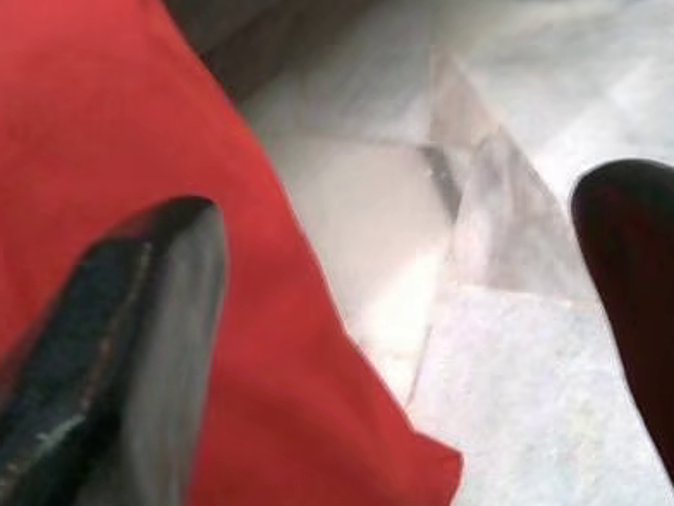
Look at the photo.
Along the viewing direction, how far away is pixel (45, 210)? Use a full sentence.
From the lens, pixel (45, 210) is about 366 mm away.
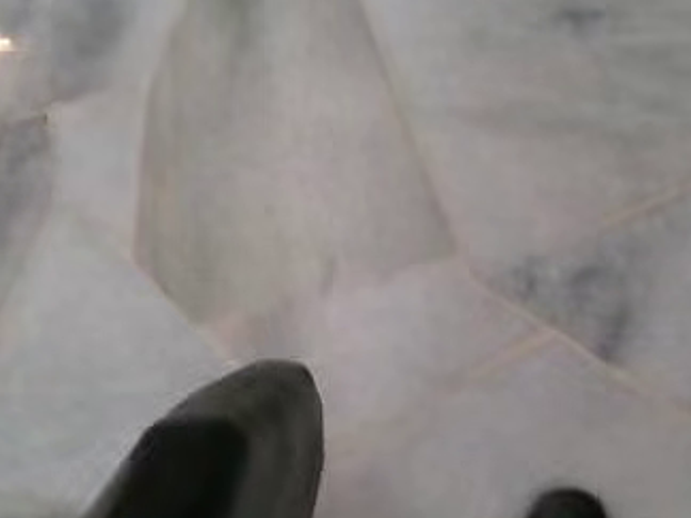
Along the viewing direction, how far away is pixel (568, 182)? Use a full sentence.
From the lens, pixel (568, 182) is about 637 mm away.
